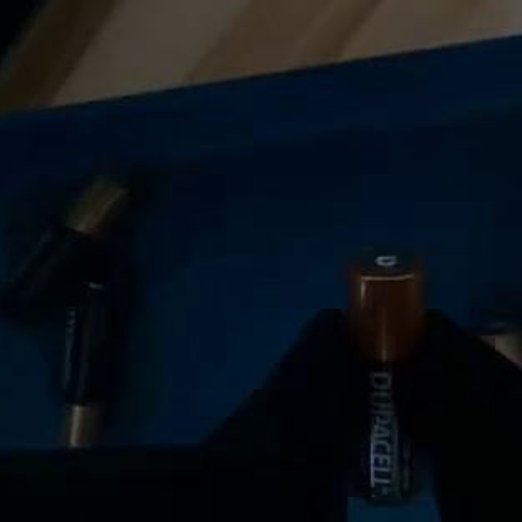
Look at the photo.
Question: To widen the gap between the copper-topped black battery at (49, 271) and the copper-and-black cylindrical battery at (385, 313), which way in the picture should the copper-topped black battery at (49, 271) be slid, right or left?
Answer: Left

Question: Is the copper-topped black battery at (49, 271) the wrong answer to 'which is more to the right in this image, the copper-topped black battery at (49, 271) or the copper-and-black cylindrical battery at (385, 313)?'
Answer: Yes

